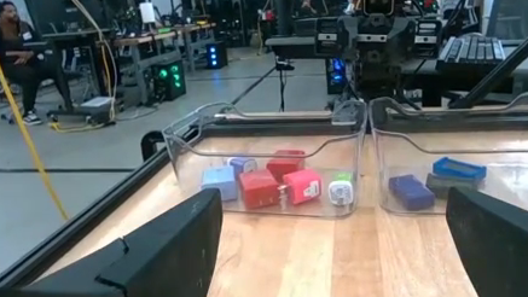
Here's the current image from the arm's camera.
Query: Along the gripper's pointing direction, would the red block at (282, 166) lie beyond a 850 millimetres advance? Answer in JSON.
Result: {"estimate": false}
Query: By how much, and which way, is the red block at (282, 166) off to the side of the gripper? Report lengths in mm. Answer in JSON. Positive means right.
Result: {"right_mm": -30}
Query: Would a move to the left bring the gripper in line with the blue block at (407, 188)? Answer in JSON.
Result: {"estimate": false}
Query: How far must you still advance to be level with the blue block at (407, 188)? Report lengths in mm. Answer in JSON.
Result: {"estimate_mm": 307}
